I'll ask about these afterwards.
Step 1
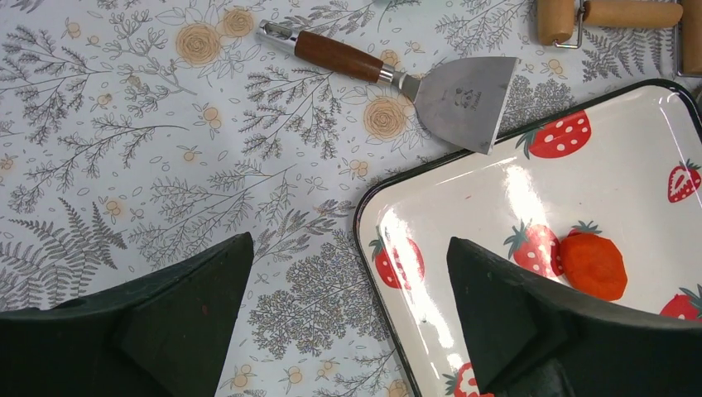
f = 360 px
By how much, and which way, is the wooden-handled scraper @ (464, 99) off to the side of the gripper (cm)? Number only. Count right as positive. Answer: 10.1
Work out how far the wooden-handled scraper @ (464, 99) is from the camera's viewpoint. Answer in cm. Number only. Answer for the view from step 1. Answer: 31.6
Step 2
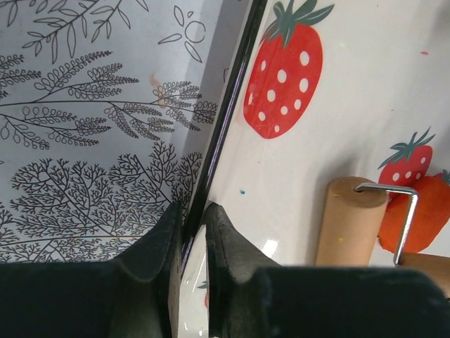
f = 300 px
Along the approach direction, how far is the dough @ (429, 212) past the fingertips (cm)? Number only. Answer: 3.7
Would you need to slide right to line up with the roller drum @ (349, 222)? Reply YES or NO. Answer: YES.
